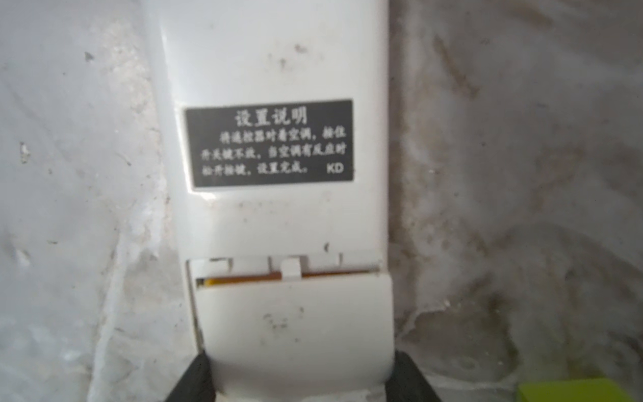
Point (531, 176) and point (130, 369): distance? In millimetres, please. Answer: In the real scene, point (531, 176) and point (130, 369) are separated by 135 mm, point to point.
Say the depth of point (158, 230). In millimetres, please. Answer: From where the picture was taken, point (158, 230) is about 101 mm away.
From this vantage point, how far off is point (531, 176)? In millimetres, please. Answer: Point (531, 176) has a depth from the camera of 100 mm.
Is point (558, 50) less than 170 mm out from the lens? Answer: yes
